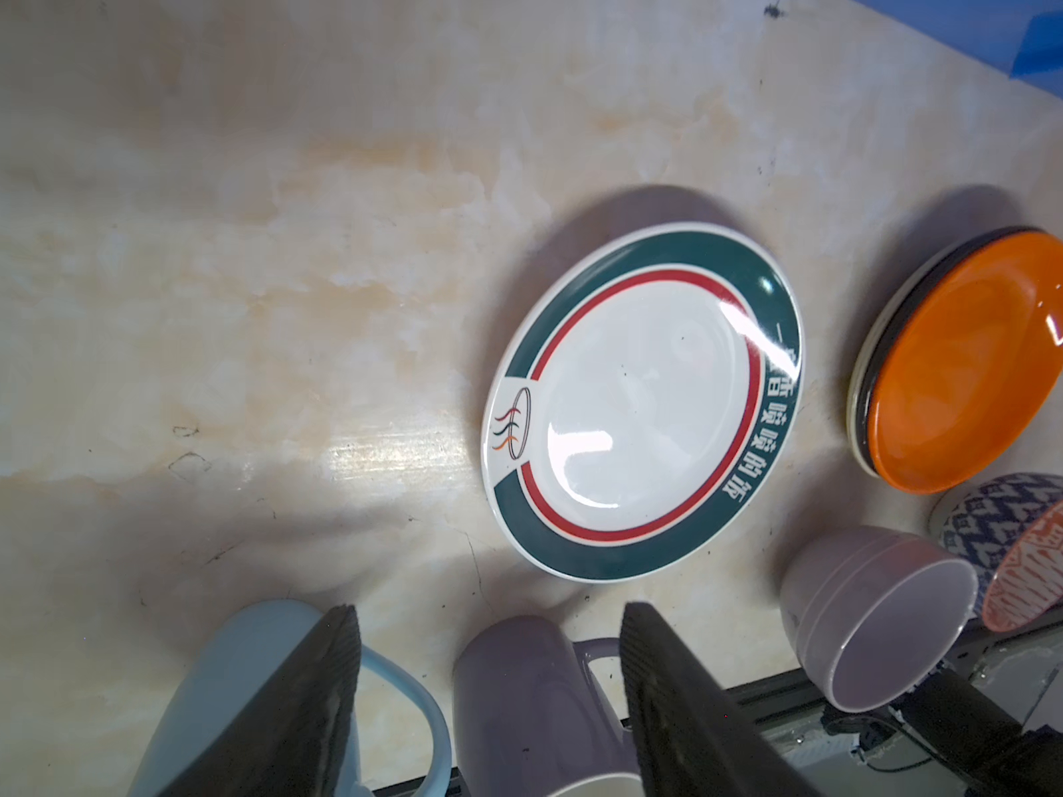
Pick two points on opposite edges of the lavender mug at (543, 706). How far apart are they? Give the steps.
Physical size ≈ 8.3 cm
Edge pixels: (453, 706), (610, 706)
Size in pixels = 610 − 453 = 157 px
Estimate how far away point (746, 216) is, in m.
0.222
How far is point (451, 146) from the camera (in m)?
0.173
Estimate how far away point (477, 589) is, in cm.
25.3
